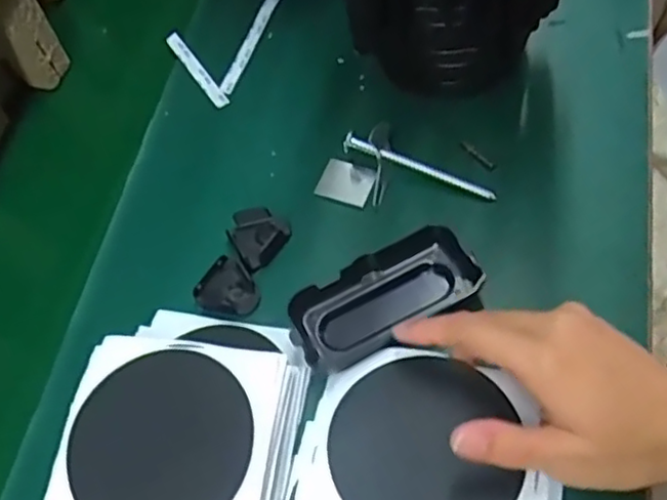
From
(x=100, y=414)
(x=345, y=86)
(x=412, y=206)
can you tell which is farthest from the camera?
(x=345, y=86)

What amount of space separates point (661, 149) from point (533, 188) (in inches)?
17.53

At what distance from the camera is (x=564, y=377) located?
0.302m

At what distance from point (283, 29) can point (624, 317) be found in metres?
0.327

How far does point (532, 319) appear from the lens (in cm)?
31.5

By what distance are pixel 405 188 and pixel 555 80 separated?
0.133 metres

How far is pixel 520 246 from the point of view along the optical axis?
0.417m

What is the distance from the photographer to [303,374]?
0.372 meters

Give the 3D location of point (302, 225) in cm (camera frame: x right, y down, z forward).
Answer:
(-2.0, -1.6, 43.4)

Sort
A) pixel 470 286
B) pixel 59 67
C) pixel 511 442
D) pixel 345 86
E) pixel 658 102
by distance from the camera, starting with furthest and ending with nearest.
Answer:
1. pixel 658 102
2. pixel 59 67
3. pixel 345 86
4. pixel 470 286
5. pixel 511 442

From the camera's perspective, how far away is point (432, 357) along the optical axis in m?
0.359

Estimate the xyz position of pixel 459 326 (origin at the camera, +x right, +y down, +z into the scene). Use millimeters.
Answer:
(61, 37, 324)

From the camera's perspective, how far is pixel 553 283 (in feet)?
1.331

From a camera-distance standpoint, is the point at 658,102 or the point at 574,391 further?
the point at 658,102

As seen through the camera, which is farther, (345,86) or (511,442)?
(345,86)

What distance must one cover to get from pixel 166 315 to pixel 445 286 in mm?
173

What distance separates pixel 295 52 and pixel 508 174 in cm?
19.3

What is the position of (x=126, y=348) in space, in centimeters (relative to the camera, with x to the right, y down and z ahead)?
(-11.3, 5.4, 36.6)

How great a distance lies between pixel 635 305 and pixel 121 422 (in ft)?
0.944

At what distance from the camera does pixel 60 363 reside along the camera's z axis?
0.421 meters

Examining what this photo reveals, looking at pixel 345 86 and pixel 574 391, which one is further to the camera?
pixel 345 86

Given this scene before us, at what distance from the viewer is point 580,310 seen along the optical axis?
32.4 centimetres

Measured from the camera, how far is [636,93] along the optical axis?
0.446m
